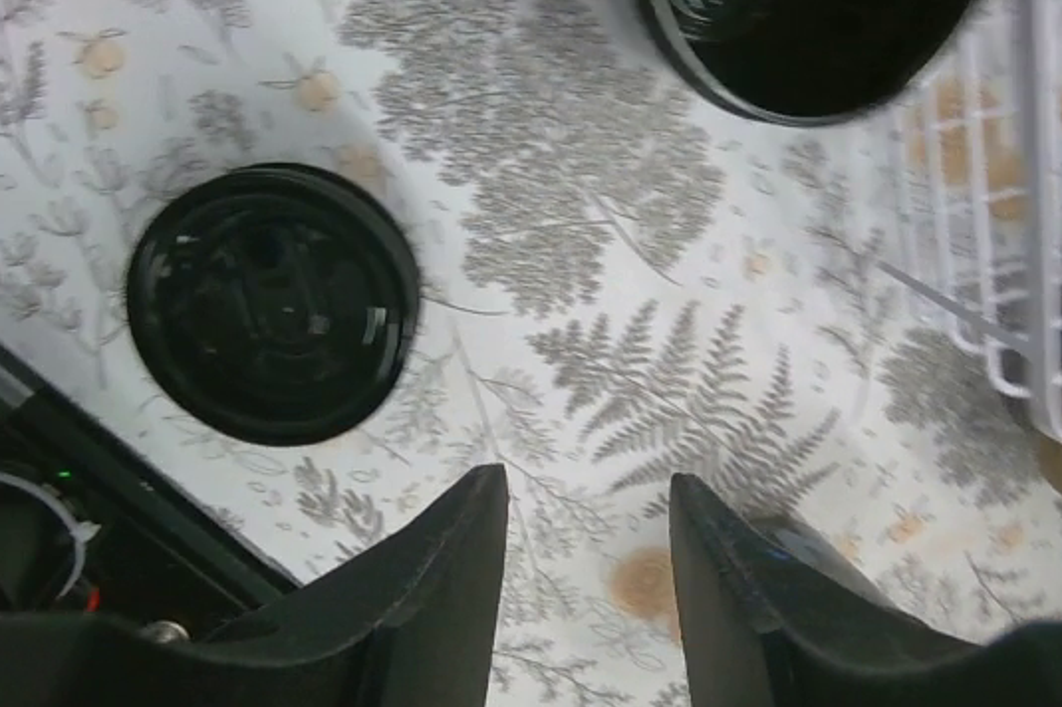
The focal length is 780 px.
Does the round black lid located at <274, 279> fit in 19 cm of space side to side? Yes or no? Yes
How far away does the round black lid located at <274, 279> sit from the point where this was shot? [cm] Number only. 26.4
